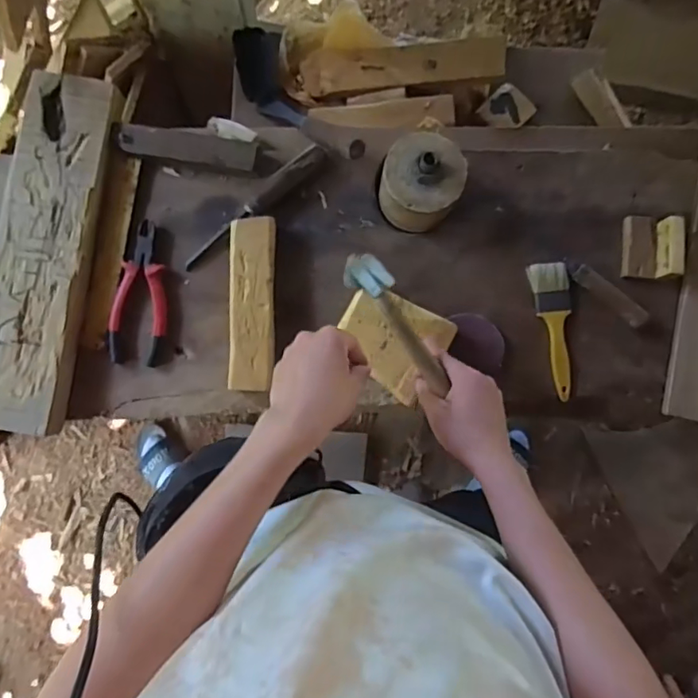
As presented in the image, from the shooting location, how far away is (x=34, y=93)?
68.7 cm

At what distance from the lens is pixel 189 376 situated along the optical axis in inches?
27.47

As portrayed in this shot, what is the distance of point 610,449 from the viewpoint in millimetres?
1481

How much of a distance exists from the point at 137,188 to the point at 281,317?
256 mm

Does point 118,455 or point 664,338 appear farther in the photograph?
point 118,455

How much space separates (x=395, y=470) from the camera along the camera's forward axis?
142.0 cm

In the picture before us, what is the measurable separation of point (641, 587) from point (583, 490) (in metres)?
0.267

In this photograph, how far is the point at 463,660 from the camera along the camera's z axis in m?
0.334

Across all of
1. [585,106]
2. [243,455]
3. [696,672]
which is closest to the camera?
[243,455]

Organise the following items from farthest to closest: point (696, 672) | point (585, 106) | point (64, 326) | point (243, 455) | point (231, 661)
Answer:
point (696, 672) → point (585, 106) → point (64, 326) → point (243, 455) → point (231, 661)

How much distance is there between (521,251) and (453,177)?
14.3 cm

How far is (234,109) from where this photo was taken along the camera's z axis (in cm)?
83.0

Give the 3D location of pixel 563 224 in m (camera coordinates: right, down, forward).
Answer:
(0.288, -0.167, 0.718)

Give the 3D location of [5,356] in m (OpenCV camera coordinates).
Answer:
(-0.421, 0.009, 0.656)

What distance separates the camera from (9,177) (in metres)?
0.677

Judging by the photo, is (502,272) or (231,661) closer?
(231,661)

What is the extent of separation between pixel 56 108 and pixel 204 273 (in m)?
0.282

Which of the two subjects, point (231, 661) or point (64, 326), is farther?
point (64, 326)

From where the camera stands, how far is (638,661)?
15.57 inches

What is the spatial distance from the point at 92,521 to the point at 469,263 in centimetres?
126.8

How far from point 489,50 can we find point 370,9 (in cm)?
106.6

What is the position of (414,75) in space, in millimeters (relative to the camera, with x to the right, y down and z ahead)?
(96, -400, 780)

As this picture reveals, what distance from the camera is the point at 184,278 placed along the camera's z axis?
702 mm
